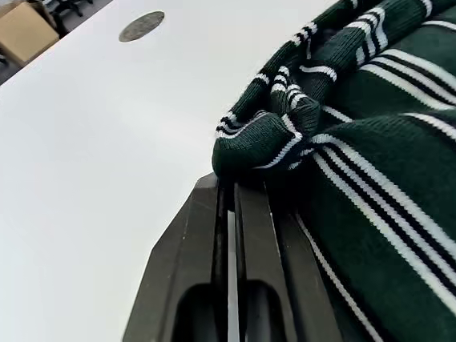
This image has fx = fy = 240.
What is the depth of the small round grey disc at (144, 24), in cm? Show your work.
Physical size ≈ 6.8 cm
Edge pixels: (118, 41), (164, 12)
Size in the image = √((164 - 118)² + (41 - 12)²) = 54 px
Depth = focal length · physical size / size in the image = 240 · 6.8 / 54 = 30.2 cm
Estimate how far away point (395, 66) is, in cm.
9.2
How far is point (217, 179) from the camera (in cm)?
7.7
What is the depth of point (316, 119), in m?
0.073
